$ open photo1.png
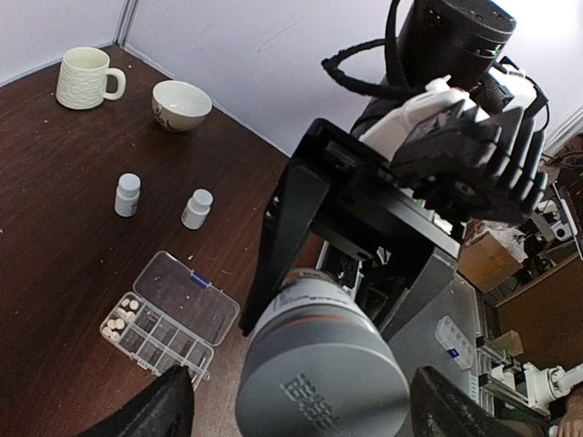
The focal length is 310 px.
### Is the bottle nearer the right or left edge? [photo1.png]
Left.

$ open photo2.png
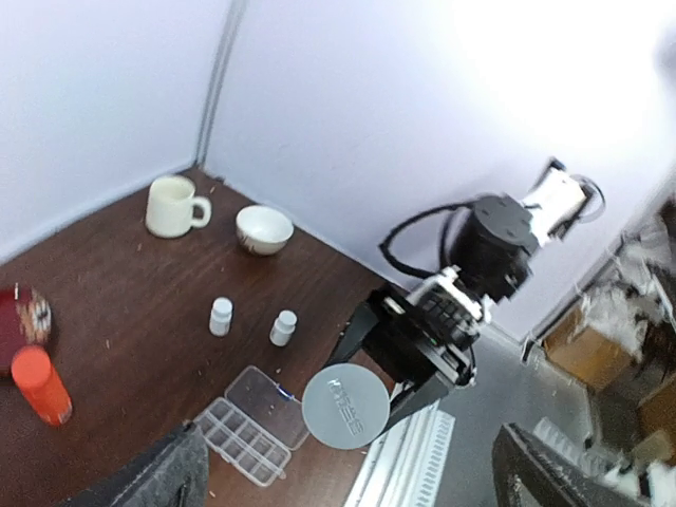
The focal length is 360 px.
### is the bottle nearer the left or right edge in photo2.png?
Left.

